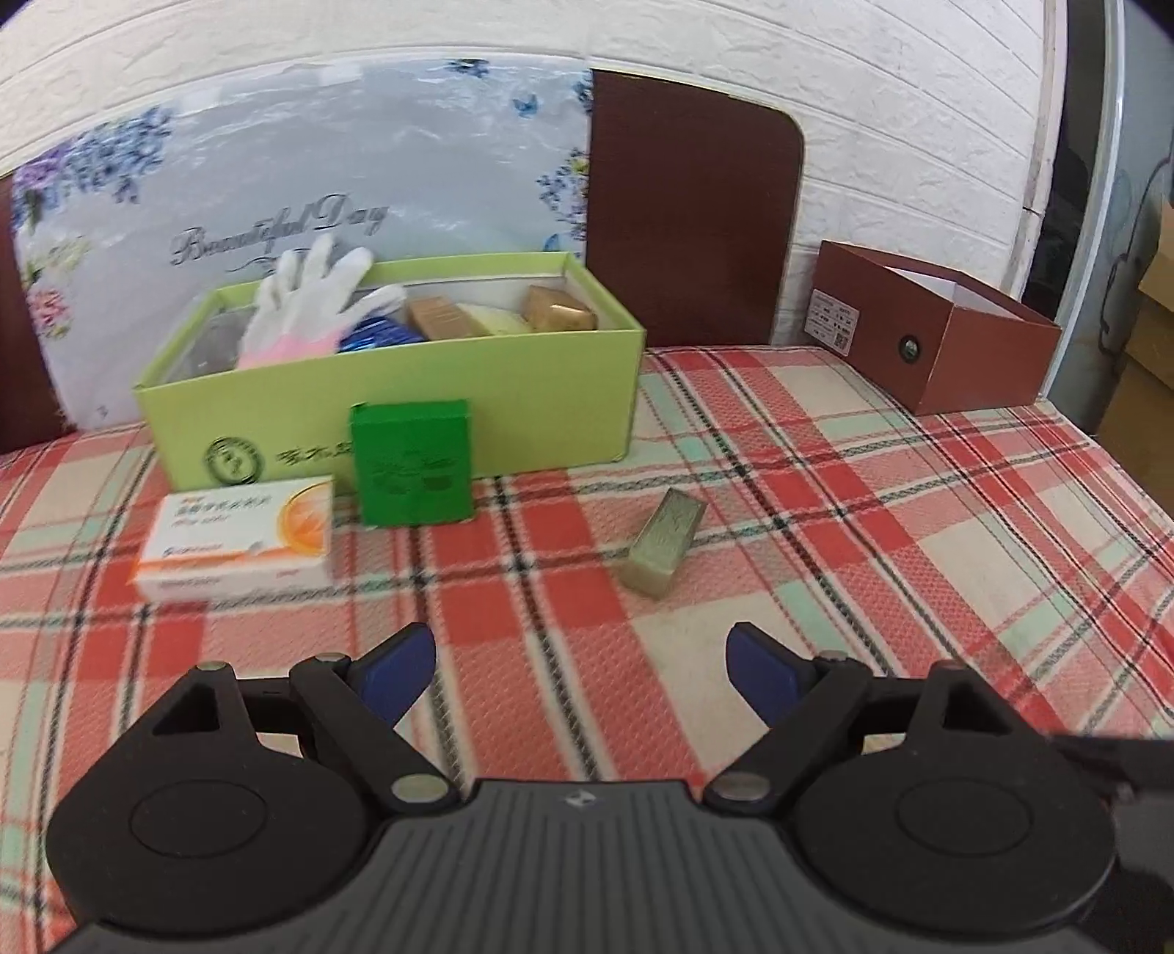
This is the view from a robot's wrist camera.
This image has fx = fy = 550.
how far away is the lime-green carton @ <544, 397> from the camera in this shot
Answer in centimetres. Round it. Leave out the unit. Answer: 28
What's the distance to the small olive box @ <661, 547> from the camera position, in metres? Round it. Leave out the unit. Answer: 0.25
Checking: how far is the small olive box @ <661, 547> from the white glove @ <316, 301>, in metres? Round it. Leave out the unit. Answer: 0.25
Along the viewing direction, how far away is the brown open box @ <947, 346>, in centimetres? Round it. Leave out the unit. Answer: 37
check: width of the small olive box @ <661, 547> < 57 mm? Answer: Yes.
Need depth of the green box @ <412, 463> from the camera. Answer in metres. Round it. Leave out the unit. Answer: 0.26
